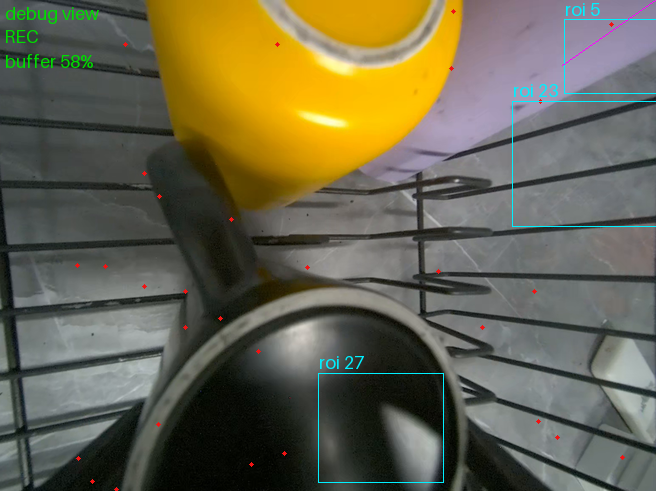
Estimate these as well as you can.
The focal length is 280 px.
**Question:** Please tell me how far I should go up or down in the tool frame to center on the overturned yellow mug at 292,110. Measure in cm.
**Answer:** 8.7 cm up

